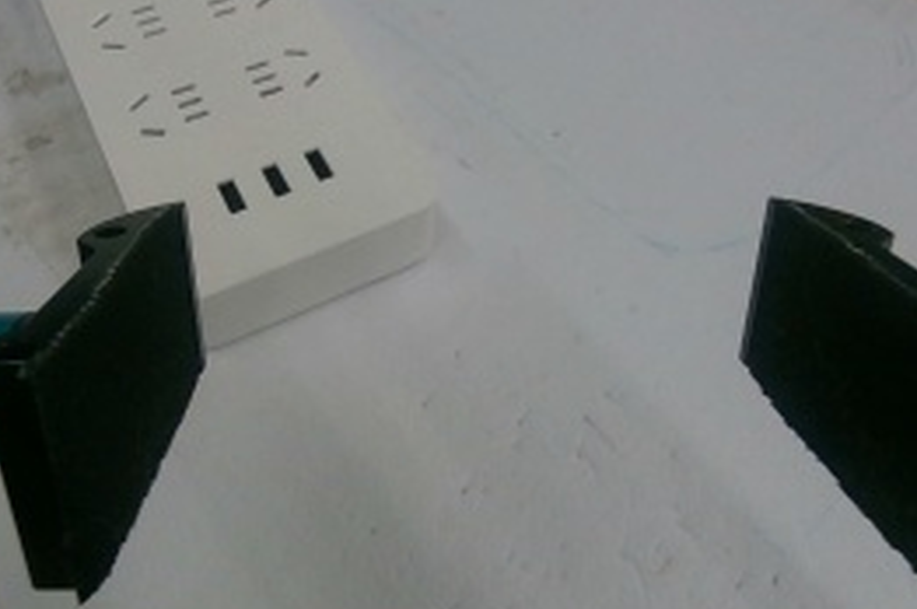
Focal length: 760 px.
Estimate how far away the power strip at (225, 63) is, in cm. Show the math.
Real size ≈ 8.3 cm
Edges: (93, 120), (325, 21)
Size in pixels = √((325 − 93)² + (120 − 21)²) = 252 px
Depth = focal length × real size ÷ size in pixels = 760 × 8.3 ÷ 252 = 25.0 cm
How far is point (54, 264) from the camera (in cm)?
24.0
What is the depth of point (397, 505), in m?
0.208
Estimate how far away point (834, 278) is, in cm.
9.1
